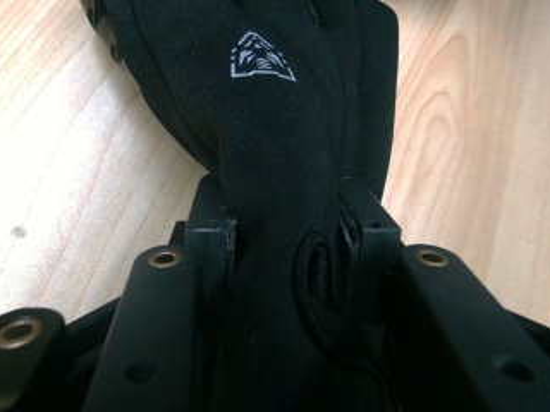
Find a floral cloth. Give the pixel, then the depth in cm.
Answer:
No floral cloth in view, so I can't say.
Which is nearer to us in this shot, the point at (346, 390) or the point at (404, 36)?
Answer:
In this photo, of the point at (346, 390) and the point at (404, 36), the one closer to the camera is the point at (346, 390).
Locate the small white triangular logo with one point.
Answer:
(260, 59)
